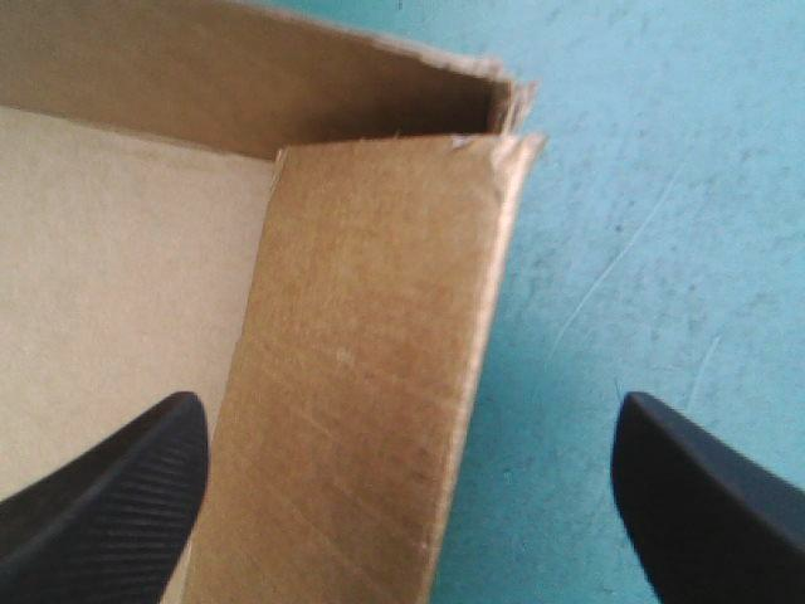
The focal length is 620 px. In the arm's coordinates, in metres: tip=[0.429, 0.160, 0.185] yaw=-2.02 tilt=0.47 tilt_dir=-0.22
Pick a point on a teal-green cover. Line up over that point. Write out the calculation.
Teal-green cover: at (628, 189)
Where the gripper would land: (408, 435)
Gap right in the picture: about 0.066 m
Gap up in the picture: about 0.071 m
Picture right, in the arm's axes = (cos(yaw), sin(yaw)) = (cos(-2.02), sin(-2.02)) = (-0.434, -0.901)
Picture up, in the arm's axes = (-sin(yaw), cos(yaw)) = (0.901, -0.434)
Move = gap right * picture right + gap up * picture up = 0.066 * (-0.434, -0.901) + 0.071 * (0.901, -0.434) = (0.035, -0.090) m
New position = tip + move = (0.429, 0.160) + (0.035, -0.090) = (0.464, 0.070) m
Length of the move = sqrt(0.035^2 + (-0.090)^2) = 0.097 m
Lined up before moving (within 0.02 m)? 0.097 >= 0.02, so no
